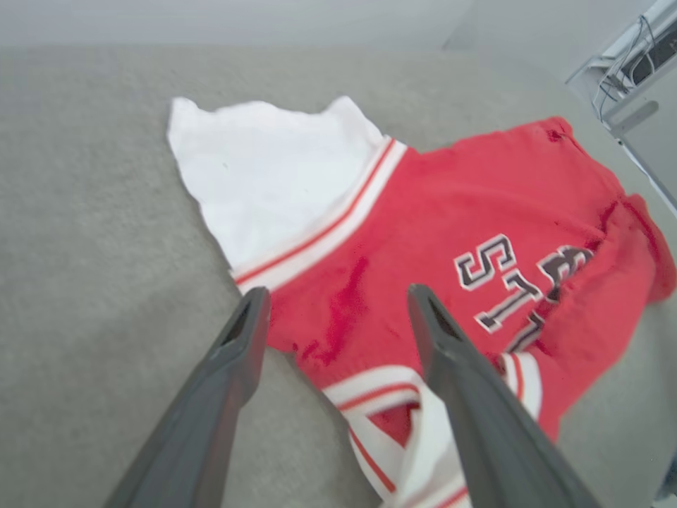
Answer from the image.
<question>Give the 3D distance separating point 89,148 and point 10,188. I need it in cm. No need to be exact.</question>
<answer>I get 5 centimetres.</answer>
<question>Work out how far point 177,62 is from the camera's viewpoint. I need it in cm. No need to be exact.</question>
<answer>About 27 centimetres from the camera.</answer>
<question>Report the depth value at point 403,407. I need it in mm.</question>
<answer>Looks like 189 millimetres.</answer>
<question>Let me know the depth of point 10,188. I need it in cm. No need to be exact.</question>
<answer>About 19 centimetres from the camera.</answer>
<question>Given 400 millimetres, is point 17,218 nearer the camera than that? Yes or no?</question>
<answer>Yes.</answer>
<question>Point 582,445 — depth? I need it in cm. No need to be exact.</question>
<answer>About 23 centimetres.</answer>
